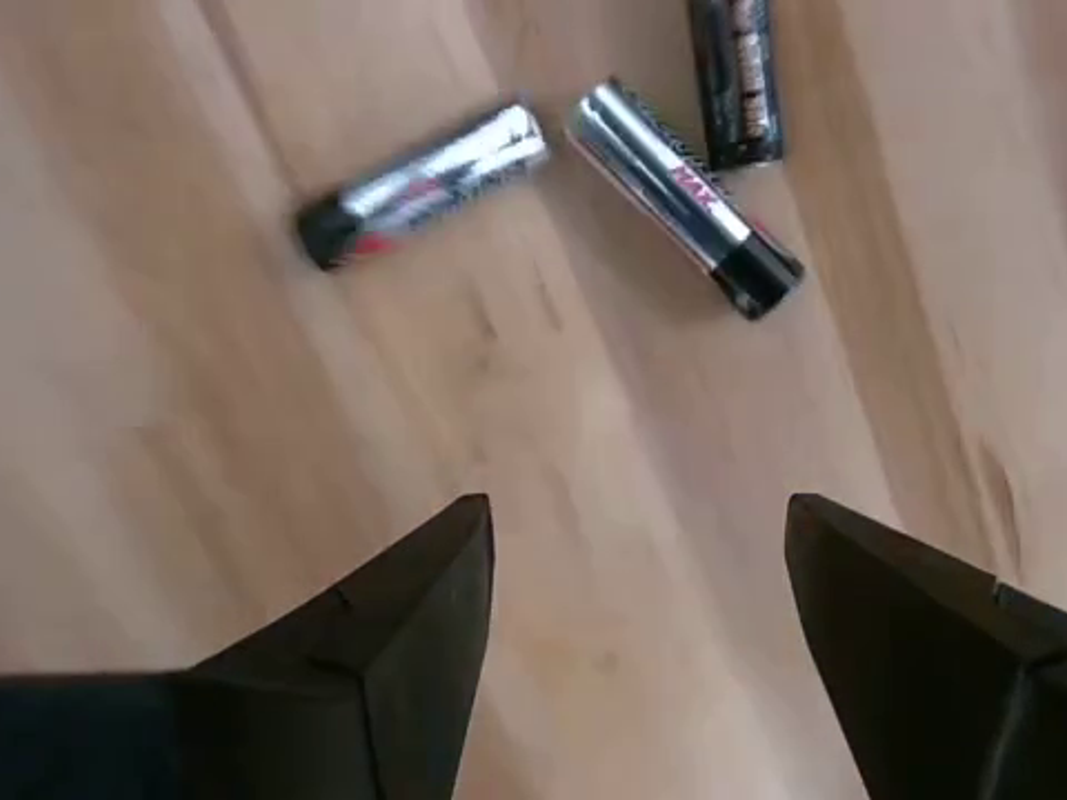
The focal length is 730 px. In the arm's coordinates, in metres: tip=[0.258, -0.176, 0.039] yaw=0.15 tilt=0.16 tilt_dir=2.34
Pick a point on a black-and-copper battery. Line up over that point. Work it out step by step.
Black-and-copper battery: at (734, 70)
Spot straight below the gripper: (654, 447)
Error right in the picture ≈ 0.012 m
Error up in the picture ≈ 0.069 m
Picture right, in the arm's axes = (cos(yaw), sin(yaw)) = (cos(0.15), sin(0.15)) = (0.989, 0.149)
Picture up, in the arm's axes = (-sin(yaw), cos(yaw)) = (-0.149, 0.989)
Move = error right × picture right + error up × picture up = 0.012 × (0.989, 0.149) + 0.069 × (-0.149, 0.989) = (0.002, 0.070) m
Target = tip + move = (0.258, -0.176) + (0.002, 0.070) = (0.260, -0.106) m
Distance to move = √(0.002² + 0.070²) = 0.070 m
Lined up to begin with (within 0.02 m)? 0.070 ≥ 0.02, so no
